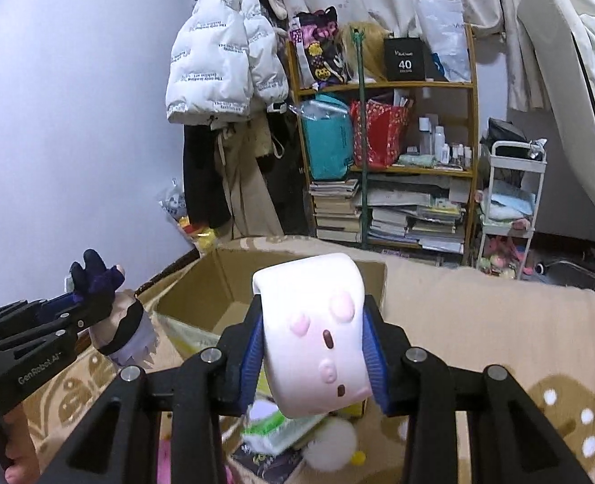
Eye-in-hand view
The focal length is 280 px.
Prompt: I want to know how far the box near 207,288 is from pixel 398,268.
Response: 329 mm or so.

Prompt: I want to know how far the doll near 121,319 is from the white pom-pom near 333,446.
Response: 214 mm or so.

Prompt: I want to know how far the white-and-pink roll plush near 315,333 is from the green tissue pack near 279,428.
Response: 166 mm or so.

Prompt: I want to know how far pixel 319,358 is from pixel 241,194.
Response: 1159 mm or so.

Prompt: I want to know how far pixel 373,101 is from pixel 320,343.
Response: 991 mm or so.

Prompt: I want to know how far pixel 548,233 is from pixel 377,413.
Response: 1353 mm or so.

